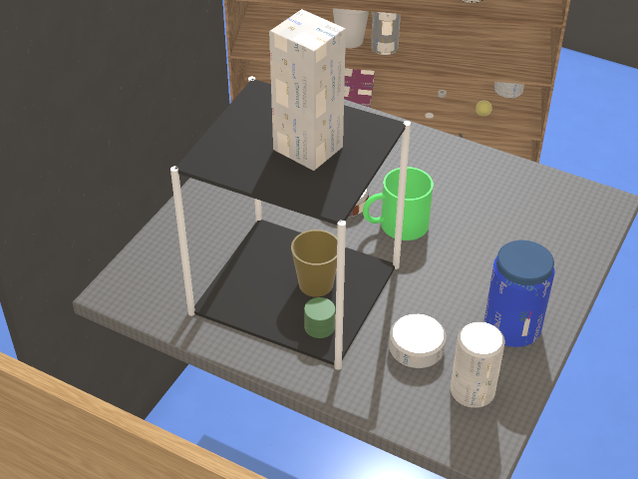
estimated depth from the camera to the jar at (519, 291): 156 centimetres
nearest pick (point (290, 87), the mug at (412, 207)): point (290, 87)
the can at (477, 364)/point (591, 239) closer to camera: the can at (477, 364)
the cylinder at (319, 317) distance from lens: 162 centimetres
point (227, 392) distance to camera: 249 centimetres
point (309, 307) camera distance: 164 centimetres
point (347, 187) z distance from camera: 146 centimetres
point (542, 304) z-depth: 159 centimetres
